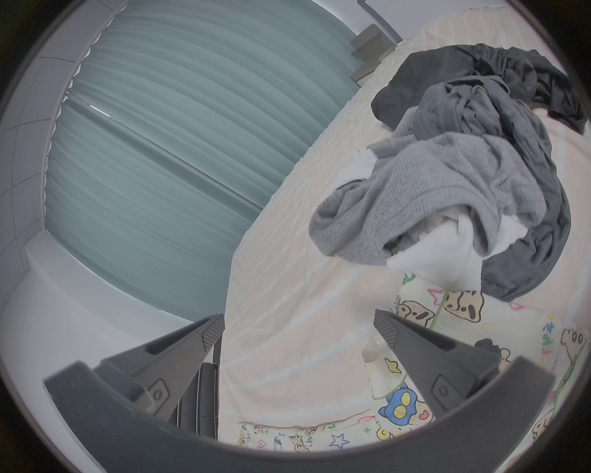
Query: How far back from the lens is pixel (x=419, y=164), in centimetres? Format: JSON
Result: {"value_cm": 10.4}
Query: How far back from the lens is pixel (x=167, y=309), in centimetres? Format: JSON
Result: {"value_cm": 142.2}
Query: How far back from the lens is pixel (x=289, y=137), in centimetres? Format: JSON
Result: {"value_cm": 102.1}
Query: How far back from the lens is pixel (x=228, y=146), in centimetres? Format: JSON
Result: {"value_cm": 95.1}
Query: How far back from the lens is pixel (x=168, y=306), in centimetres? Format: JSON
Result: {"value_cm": 141.6}
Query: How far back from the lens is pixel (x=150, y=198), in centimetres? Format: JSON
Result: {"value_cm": 95.1}
